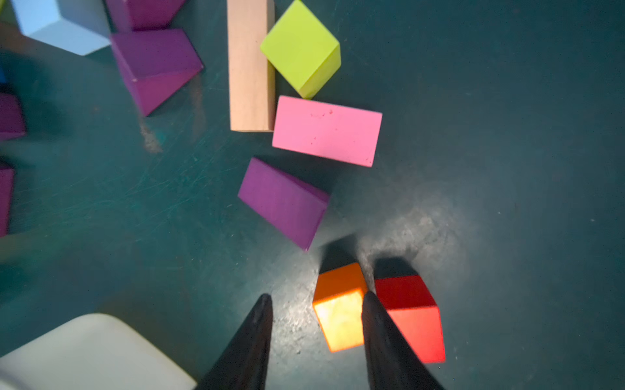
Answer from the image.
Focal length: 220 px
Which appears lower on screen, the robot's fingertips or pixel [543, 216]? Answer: the robot's fingertips
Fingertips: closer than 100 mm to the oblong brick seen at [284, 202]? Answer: yes
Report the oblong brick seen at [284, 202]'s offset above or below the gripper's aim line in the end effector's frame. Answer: up 21 mm
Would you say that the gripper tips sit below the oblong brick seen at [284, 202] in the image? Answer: yes
